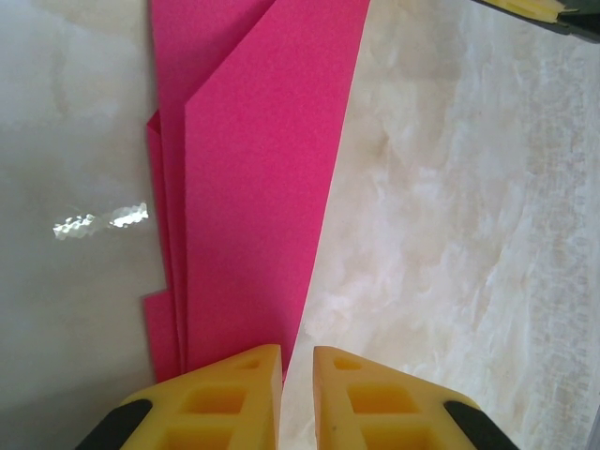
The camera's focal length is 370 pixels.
As the crow flies, the surface at column 87, row 337 to the paper near column 253, row 187 is 0.04 m.
In this image, the depth of the paper near column 253, row 187 is roughly 0.08 m.
Comparing the surface at column 158, row 136 and the surface at column 575, row 145, the more distant object is the surface at column 575, row 145.
